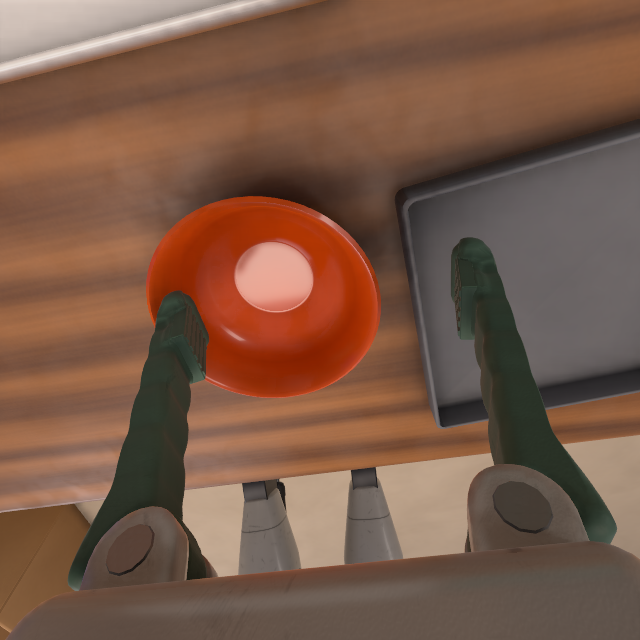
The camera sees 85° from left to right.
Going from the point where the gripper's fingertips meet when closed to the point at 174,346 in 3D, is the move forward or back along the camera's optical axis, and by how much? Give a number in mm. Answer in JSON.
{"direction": "back", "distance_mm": 34}

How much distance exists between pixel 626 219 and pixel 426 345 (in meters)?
0.134

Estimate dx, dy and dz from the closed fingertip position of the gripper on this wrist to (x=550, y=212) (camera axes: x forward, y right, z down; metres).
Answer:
(0.023, 0.131, -0.048)

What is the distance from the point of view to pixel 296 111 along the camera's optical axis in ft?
0.577

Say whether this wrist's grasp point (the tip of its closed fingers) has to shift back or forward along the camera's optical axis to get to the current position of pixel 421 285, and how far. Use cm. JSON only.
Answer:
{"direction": "forward", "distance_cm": 4.8}

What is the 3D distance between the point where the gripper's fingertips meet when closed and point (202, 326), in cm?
6.3

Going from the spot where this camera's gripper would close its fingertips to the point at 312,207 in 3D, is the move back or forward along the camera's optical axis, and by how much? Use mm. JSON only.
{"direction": "forward", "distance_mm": 25}

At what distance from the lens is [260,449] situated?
31.9cm

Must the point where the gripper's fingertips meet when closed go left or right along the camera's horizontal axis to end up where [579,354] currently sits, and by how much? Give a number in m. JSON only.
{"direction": "right", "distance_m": 0.189}

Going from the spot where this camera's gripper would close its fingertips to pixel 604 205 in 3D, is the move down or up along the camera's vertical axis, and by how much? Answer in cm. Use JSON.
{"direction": "up", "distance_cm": 5.1}

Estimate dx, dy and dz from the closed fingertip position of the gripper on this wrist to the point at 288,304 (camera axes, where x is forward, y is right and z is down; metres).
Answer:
(0.052, -0.021, 0.003)

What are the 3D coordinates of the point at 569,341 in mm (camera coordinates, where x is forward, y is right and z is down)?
(249, 178, 15)

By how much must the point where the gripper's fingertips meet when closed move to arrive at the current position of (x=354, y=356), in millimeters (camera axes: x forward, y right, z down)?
(22, 19, 34)

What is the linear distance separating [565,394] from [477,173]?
0.186m

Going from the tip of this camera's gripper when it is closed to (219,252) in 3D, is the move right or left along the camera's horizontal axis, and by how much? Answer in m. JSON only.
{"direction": "left", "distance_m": 0.059}

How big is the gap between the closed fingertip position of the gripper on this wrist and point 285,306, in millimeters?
58

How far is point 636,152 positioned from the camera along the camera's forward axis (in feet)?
0.601

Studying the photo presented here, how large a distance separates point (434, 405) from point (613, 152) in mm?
180

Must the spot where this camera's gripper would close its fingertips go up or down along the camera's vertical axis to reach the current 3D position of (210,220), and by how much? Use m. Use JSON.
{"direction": "up", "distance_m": 0.036}

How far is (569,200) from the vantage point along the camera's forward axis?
19.6 centimetres
